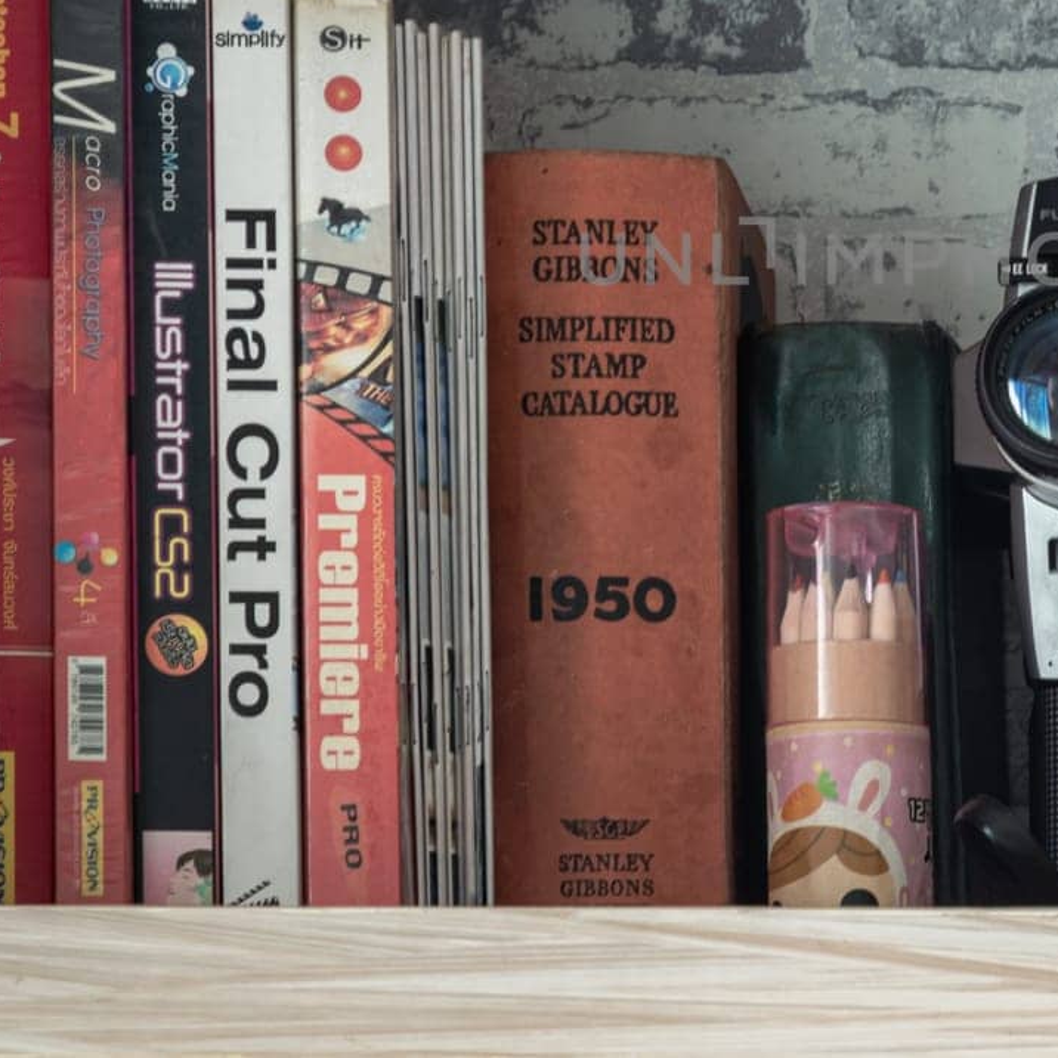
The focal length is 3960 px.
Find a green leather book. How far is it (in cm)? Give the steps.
Position in the image: (807, 486)
Edges: (844, 325), (859, 903)
Apparent size = √((859 − 844)² + (903 − 325)²) = 578 px
Real size ≈ 15.3 cm
Distance = focal length × real size ÷ apparent size = 3960 × 15.3 ÷ 578 = 104.8 cm
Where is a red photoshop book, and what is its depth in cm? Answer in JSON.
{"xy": [3, 340], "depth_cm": 96.6}
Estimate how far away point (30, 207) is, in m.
0.972
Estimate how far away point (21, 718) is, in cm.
95.7
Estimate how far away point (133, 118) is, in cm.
98.1
